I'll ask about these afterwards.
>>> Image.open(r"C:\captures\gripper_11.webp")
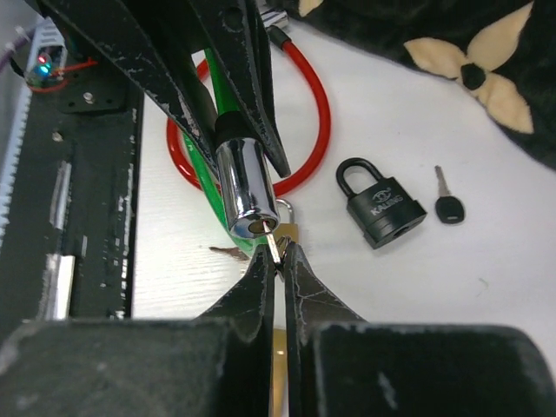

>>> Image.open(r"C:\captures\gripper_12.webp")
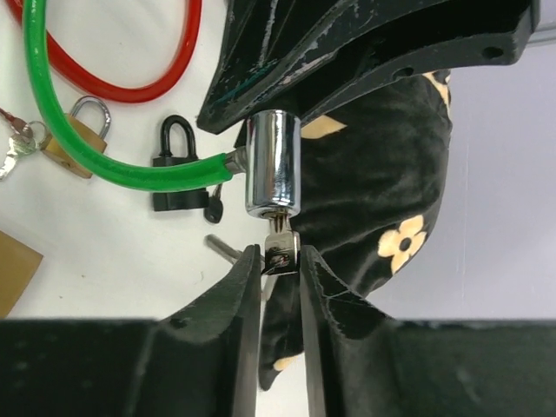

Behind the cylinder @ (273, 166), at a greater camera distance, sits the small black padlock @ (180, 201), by one hundred ninety-five millimetres.
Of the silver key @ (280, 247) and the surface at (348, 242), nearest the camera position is the silver key @ (280, 247).
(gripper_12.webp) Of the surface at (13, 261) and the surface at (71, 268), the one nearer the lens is the surface at (13, 261).
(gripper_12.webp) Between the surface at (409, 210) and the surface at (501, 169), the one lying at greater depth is the surface at (501, 169).
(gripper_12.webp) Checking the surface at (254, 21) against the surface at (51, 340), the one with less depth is the surface at (51, 340).
